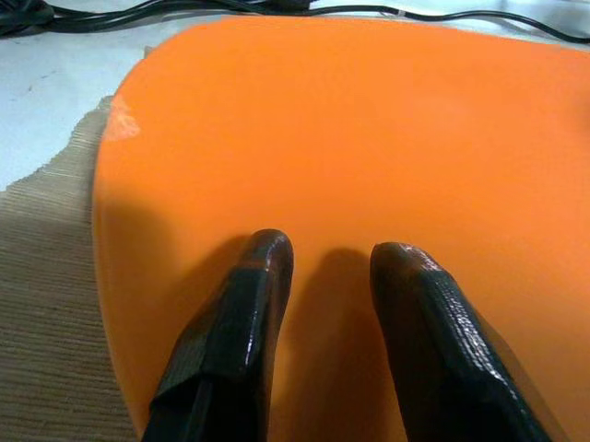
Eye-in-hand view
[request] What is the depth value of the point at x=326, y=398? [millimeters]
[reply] 85 millimeters.
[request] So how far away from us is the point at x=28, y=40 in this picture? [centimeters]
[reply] 22.1 centimeters.
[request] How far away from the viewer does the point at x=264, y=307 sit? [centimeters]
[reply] 6.7 centimeters.
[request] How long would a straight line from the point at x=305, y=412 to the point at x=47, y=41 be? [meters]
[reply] 0.253 meters.
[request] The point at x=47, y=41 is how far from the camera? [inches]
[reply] 8.8 inches.
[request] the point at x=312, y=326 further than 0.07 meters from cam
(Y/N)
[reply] Y.
